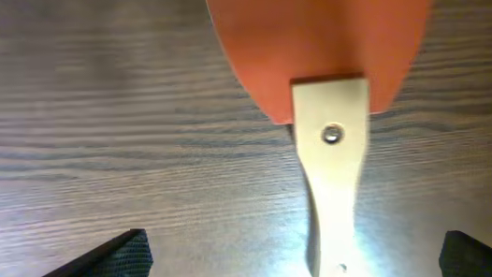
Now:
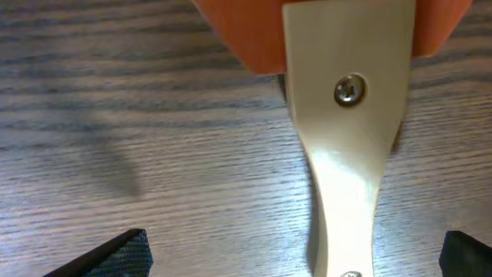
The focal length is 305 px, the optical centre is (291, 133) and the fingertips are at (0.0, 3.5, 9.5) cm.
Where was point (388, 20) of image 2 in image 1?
[353, 93]
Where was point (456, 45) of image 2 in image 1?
[402, 104]
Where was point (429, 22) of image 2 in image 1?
[378, 94]
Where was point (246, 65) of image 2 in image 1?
[270, 118]
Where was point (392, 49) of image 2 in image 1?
[356, 109]
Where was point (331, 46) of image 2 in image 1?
[320, 107]
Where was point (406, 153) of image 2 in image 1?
[374, 178]
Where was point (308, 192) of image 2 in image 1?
[309, 206]
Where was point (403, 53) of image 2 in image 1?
[363, 111]
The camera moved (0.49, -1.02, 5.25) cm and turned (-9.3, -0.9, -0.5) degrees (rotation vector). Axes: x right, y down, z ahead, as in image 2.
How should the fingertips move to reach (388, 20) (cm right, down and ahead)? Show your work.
In image 1: (353, 93)
Lens distortion: small
Without the rotation = (353, 93) rotated by (9.3, 0.9, 0.5) degrees = (361, 41)
Disparity in x = 361 − 388 = -27 px
Pixels from centre = 361 − 291 = 70 px
Depth = (focal length × move right − pixels from centre × move ahead) / disparity = (305 × 0.49 − 70 × 5.25) / (-27) = (149.45 − 367.5) / (-27) = -218.05 / (-27) = 8.1 cm
Right of the camera = (x − centre x) × depth / focal length = (388 − 291) × 8.1 / 305 = 2.6 cm
Down from the camera = (y − centre y) × depth / focal length = (20 − 133) × 8.1 / 305 = -3.0 cm
From the fingertips = (right, down, depth) − fingertips = (2.6, -3.0, 8.1) − (0.0, 3.5, 9.5) = (2.6, -6.5, -1.4) cm
Would the fingertips close on that exact spot? no
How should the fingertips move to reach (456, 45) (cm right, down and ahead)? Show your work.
In image 1: (402, 104)
Lens distortion: small
Without the rotation = (402, 104) rotated by (9.3, 0.9, 0.5) degrees = (411, 54)
Disparity in x = 411 − 456 = -45 px
Pixels from centre = 411 − 291 = 120 px
Depth = (focal length × move right − pixels from centre × move ahead) / disparity = (305 × 0.49 − 120 × 5.25) / (-45) = (149.45 − 630) / (-45) = -480.55 / (-45) = 10.7 cm
Right of the camera = (x − centre x) × depth / focal length = (456 − 291) × 10.7 / 305 = 5.8 cm
Down from the camera = (y − centre y) × depth / focal length = (45 − 133) × 10.7 / 305 = -3.1 cm
From the fingertips = (right, down, depth) − fingertips = (5.8, -3.1, 10.7) − (0.0, 3.5, 9.5) = (5.8, -6.6, 1.2) cm
Would the fingertips close on that exact spot? no
